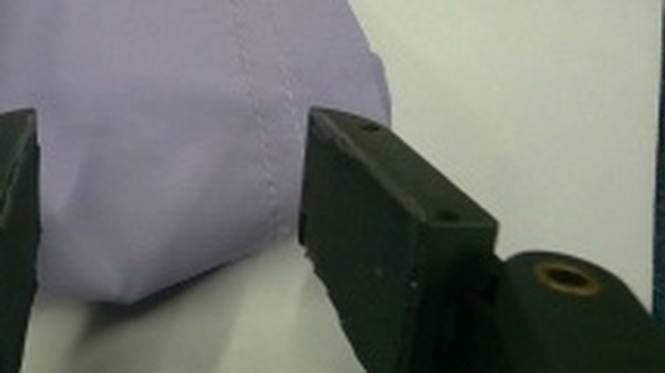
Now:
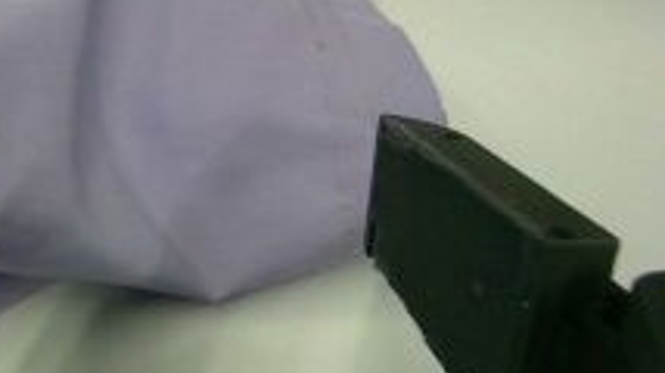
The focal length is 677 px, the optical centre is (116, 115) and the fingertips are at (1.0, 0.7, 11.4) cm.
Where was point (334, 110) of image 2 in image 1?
[249, 71]
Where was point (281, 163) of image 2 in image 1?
[193, 136]
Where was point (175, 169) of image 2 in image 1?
[76, 153]
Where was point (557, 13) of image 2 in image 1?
out of view
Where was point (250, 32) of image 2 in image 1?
out of view
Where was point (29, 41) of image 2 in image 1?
out of view
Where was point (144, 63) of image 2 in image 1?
[37, 31]
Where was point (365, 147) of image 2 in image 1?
[286, 112]
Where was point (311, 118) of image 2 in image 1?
[223, 82]
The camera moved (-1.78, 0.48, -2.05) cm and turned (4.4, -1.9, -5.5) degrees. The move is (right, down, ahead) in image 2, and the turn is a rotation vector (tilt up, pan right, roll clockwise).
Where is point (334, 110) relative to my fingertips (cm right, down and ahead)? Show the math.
Match in image 1: (249, 71)
Lens distortion: small
With the camera's turn undone = (249, 71) rotated by (-4.4, 1.9, 5.5) degrees = (273, 137)
Disparity in x = 273 - 334 = -61 px
Pixels from centre = 273 - 116 = 157 px
Depth = (focal length * move right - pixels from centre * move ahead) / disparity = (677 * (-1.78) - 157 * (-2.05)) / (-61) = (-1205.06 - (-321.85)) / (-61) = -883.21 / (-61) = 14.5 cm
Right of the camera = (x - centre x) * depth / focal length = (334 - 116) * 14.5 / 677 = 4.7 cm
Down from the camera = (y - centre y) * depth / focal length = (110 - 115) * 14.5 / 677 = -0.1 cm
Offset = (right, down, depth) - fingertips = (4.7, -0.1, 14.5) - (1.0, 0.7, 11.4) = (3.7, -0.8, 3.1) cm
If I closed now, would that point be between the fingertips? no
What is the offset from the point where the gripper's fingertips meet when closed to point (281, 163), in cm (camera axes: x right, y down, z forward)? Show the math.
Match in image 1: (193, 136)
Lens distortion: small
With the camera's turn undone = (193, 136) rotated by (-4.4, 1.9, 5.5) degrees = (211, 197)
Disparity in x = 211 - 281 = -70 px
Pixels from centre = 211 - 116 = 95 px
Depth = (focal length * move right - pixels from centre * move ahead) / disparity = (677 * (-1.78) - 95 * (-2.05)) / (-70) = (-1205.06 - (-194.75)) / (-70) = -1010.31 / (-70) = 14.4 cm
Right of the camera = (x - centre x) * depth / focal length = (281 - 116) * 14.4 / 677 = 3.5 cm
Down from the camera = (y - centre y) * depth / focal length = (163 - 115) * 14.4 / 677 = 1.0 cm
Offset = (right, down, depth) - fingertips = (3.5, 1.0, 14.4) - (1.0, 0.7, 11.4) = (2.5, 0.3, 3.0) cm
If I closed now, would that point be between the fingertips? no
